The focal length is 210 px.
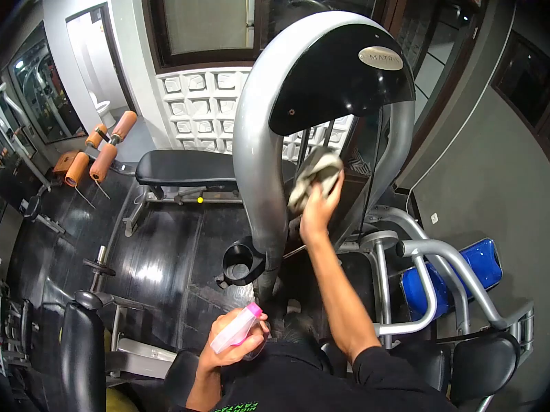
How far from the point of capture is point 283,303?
1348 mm

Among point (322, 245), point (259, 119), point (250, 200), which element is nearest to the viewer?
point (259, 119)

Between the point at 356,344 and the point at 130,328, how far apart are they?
1526mm

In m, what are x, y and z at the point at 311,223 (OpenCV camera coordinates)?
(0.064, 0.030, 0.365)

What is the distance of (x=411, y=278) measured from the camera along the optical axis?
39.43 inches

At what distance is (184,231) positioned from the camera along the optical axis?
62.88 inches

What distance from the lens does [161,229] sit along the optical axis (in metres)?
1.614

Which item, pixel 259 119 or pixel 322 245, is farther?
pixel 322 245

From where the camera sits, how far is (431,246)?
20.66 inches

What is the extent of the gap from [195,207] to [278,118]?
154.6 cm

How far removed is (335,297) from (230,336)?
20.7 centimetres

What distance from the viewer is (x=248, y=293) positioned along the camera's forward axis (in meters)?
1.413

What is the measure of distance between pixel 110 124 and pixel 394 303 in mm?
3823

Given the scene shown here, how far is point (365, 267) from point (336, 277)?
1362 mm

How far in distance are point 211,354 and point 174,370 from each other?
74.8cm

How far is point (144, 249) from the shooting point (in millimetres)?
1491

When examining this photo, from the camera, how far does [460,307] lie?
740 mm

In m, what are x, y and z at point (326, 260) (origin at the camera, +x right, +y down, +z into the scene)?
(0.093, 0.099, 0.364)

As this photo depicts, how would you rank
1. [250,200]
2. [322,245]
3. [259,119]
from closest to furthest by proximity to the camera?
[259,119], [322,245], [250,200]

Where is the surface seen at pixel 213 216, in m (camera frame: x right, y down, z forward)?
(-0.507, 0.083, 1.684)

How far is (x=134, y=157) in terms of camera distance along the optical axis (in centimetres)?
175.6

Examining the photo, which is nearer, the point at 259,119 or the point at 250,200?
the point at 259,119

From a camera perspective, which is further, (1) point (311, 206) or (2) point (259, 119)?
(1) point (311, 206)
